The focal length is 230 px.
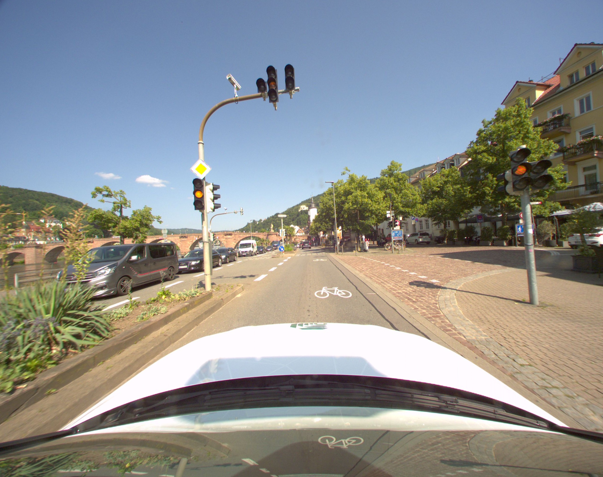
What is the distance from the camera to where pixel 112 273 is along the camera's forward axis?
7865mm

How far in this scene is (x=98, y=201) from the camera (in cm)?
1470

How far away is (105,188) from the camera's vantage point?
15.7m

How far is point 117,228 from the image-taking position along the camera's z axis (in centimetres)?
1563

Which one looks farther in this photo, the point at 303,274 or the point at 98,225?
the point at 98,225

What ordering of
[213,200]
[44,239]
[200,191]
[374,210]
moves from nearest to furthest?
[44,239], [200,191], [213,200], [374,210]

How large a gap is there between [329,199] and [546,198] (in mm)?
20262

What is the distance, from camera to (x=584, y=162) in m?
20.8

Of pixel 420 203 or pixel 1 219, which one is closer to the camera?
pixel 1 219

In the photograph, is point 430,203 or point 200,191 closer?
point 200,191

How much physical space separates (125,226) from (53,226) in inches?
578

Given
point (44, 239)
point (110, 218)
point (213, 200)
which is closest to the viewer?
point (44, 239)

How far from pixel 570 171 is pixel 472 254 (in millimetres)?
18586

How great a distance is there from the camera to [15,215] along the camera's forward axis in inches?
108

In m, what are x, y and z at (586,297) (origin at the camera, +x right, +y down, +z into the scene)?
(6.24, 1.32, 5.02)

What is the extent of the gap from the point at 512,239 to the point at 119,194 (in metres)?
31.5

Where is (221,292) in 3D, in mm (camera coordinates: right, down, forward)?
(-2252, 1466, 6017)

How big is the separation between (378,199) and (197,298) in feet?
68.7

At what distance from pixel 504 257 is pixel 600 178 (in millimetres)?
18511

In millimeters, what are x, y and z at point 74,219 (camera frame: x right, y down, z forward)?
(-3451, -251, 3365)

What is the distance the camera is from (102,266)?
25.6 feet

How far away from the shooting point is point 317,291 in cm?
651

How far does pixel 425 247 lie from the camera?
908 inches
